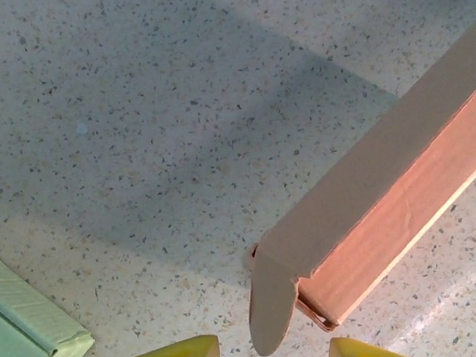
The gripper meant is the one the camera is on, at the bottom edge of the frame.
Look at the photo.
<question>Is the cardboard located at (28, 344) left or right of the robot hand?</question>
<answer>left</answer>
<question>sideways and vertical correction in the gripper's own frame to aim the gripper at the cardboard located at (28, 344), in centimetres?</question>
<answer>11.9 left / 5.9 down</answer>
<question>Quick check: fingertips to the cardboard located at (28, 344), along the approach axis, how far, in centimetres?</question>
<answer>5.9</answer>
